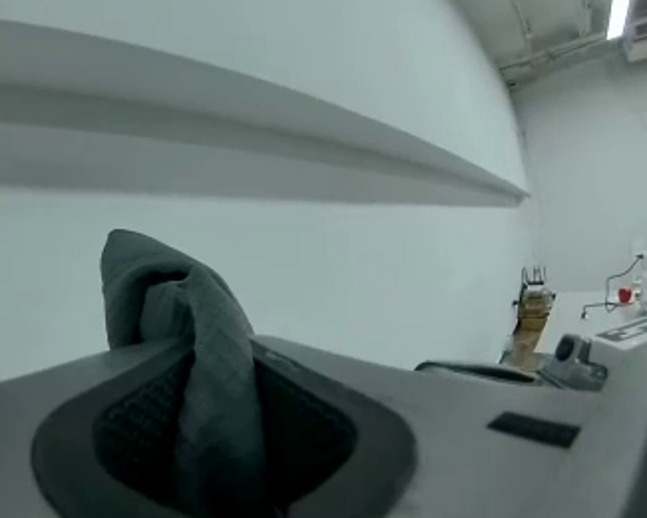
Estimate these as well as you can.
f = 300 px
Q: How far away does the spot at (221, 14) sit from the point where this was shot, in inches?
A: The spot at (221, 14) sits about 11.8 in away.
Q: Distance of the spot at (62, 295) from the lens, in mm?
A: 297 mm.
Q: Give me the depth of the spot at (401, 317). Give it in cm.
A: 102.9 cm or so.
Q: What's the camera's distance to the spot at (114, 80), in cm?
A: The spot at (114, 80) sits about 28.7 cm away.
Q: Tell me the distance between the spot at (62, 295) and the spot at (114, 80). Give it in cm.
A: That's roughly 31.2 cm.
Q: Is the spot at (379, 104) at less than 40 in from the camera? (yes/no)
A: Yes
